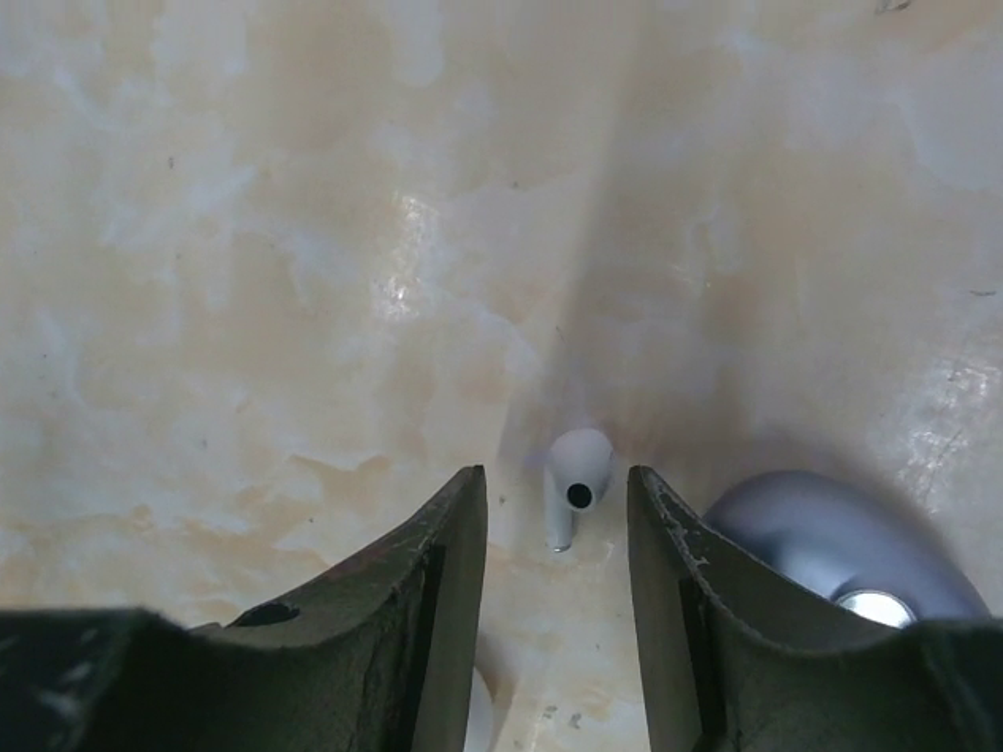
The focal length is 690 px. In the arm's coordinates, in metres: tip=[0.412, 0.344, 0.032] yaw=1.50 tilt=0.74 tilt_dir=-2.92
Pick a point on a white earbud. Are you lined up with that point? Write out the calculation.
White earbud: pixel (575, 483)
Spot straight below the gripper: (563, 472)
Error right in the image ~ 0.003 m
Error up in the image ~ -0.002 m
Image right, in the arm's axes = (cos(yaw), sin(yaw)) = (cos(1.50), sin(1.50)) = (0.071, 0.997)
Image up, in the arm's axes = (-sin(yaw), cos(yaw)) = (-0.997, 0.071)
Move = error right * image right + error up * image up = 0.003 * (0.071, 0.997) + (-0.002) * (-0.997, 0.071) = (0.002, 0.003) m
Goal = tip + move = (0.412, 0.344) + (0.002, 0.003) = (0.414, 0.347) m
Distance to move = sqrt(0.002**2 + 0.003**2) = 0.004 m
Lined up (within 0.02 m)? 0.004 < 0.02, so yes
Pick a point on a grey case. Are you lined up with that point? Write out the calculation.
Grey case: pixel (831, 546)
Spot straight below the gripper: (563, 472)
Error right in the image ~ 0.056 m
Error up in the image ~ -0.006 m
Image right, in the arm's axes = (cos(yaw), sin(yaw)) = (cos(1.50), sin(1.50)) = (0.071, 0.997)
Image up, in the arm's axes = (-sin(yaw), cos(yaw)) = (-0.997, 0.071)
Move = error right * image right + error up * image up = 0.056 * (0.071, 0.997) + (-0.006) * (-0.997, 0.071) = (0.010, 0.055) m
Goal = tip + move = (0.412, 0.344) + (0.010, 0.055) = (0.422, 0.399) m
Distance to move = sqrt(0.010**2 + 0.055**2) = 0.056 m
Lined up (within 0.02 m)? 0.056 >= 0.02, so no
